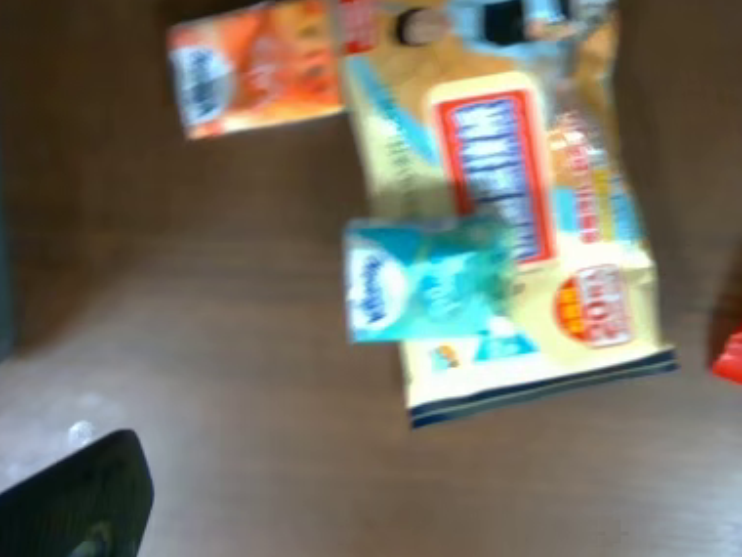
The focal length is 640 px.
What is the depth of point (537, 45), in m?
0.270
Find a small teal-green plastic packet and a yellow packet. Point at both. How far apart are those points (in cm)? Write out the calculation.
Small teal-green plastic packet: at (430, 268), depth: about 27.2 cm
Yellow packet: at (477, 32), depth: about 26.9 cm
Difference in the image plane: about 10.2 cm
Depth difference = 27.2 - 26.9 = 0.3 cm
Total distance = sqrt(difference in the image plane^2 + depth difference^2) = sqrt(10.2^2 + 0.3^2) = 10.2 cm
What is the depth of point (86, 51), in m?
0.316
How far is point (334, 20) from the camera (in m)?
0.283
